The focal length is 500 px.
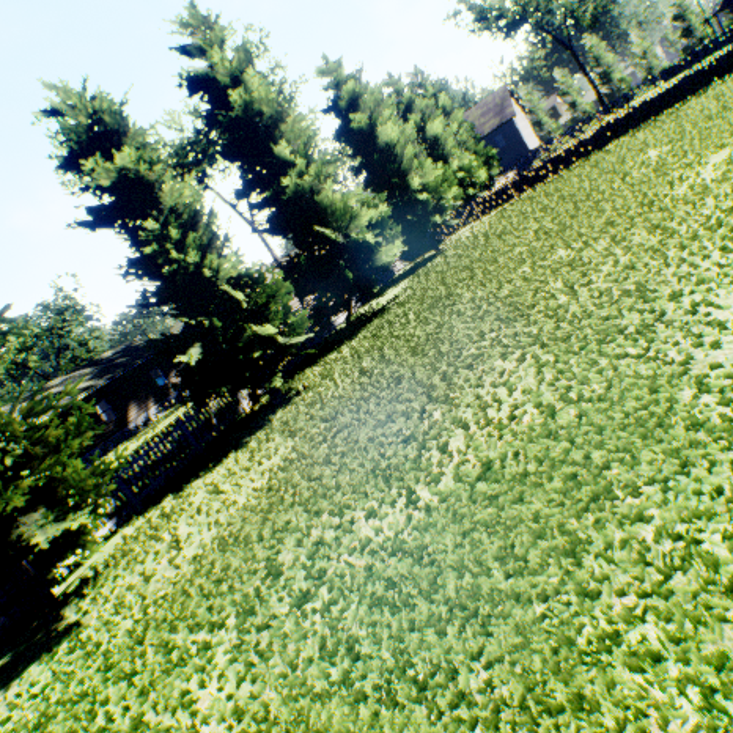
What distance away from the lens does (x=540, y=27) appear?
54234 millimetres

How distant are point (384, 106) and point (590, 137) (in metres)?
14.1

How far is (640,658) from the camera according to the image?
112 inches

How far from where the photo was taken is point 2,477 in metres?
9.00

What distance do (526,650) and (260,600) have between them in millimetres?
3486

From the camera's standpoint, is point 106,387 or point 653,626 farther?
point 106,387

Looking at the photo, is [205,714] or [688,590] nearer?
[688,590]

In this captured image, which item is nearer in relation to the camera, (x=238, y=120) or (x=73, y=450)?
(x=73, y=450)

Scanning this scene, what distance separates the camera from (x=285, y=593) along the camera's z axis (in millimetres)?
5824

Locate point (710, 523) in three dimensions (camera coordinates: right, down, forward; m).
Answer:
(2.28, 1.02, 3.35)

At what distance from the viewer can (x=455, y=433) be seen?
6.66 meters

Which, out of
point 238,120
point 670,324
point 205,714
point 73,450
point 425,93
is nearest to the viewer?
point 205,714

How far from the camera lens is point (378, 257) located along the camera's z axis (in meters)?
20.2

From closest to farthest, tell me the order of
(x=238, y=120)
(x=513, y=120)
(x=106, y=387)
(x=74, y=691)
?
(x=74, y=691), (x=238, y=120), (x=106, y=387), (x=513, y=120)

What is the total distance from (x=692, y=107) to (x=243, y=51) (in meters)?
18.7

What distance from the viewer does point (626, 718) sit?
2702 millimetres

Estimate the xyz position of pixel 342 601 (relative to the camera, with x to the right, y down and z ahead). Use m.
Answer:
(-0.22, 2.18, 4.98)

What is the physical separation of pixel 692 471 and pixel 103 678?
6.90m

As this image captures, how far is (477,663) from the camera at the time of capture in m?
3.56

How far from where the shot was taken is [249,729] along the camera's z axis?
4.27 meters

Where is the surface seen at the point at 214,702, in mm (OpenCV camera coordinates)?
(-1338, 2952, 4843)

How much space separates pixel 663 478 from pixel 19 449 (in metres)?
9.69

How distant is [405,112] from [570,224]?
89.5 feet
